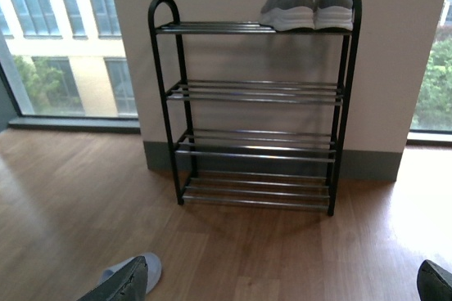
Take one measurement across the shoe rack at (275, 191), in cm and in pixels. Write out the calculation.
Actual span ≈ 51.1 cm
Opposite edges: (162, 106), (349, 105)
Span in pixels = √((349 - 162)² + (106 - 105)²) = 187 px
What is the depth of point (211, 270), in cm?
79.2
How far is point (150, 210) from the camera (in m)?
1.00
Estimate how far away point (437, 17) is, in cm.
86.9
